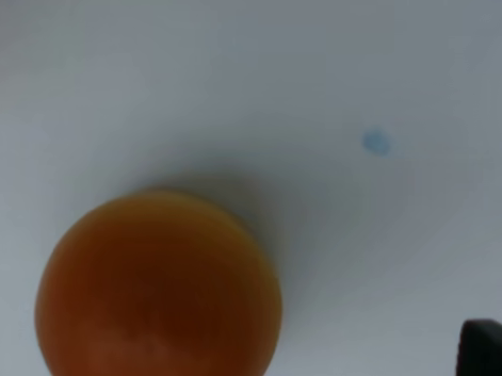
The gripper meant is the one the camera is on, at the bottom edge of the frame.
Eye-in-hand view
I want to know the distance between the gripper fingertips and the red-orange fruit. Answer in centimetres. roughly 4.1 centimetres
